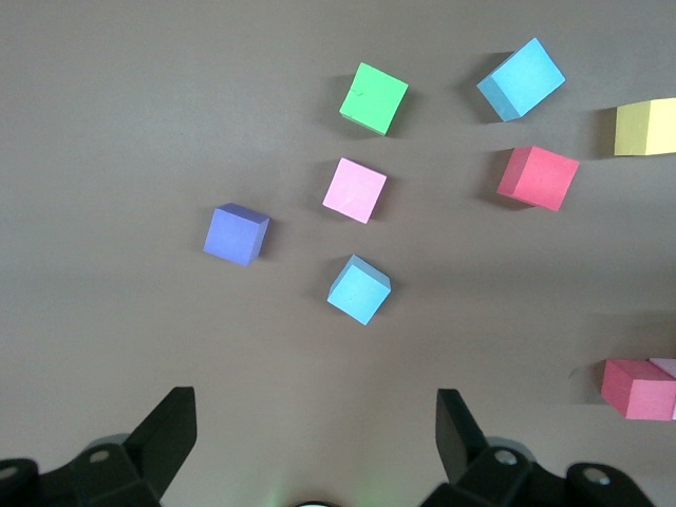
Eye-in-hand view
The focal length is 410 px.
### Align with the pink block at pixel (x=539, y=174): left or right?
Right

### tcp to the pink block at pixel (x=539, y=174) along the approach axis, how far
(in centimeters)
33.1 cm

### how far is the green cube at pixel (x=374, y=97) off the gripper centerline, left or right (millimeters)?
Right: 48 mm

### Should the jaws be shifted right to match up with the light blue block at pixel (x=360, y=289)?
Yes

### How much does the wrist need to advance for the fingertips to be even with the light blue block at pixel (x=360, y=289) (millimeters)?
362 mm

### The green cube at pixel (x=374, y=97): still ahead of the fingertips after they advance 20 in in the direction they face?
No

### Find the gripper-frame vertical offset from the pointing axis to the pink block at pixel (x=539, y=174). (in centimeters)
Up: 13.2 cm

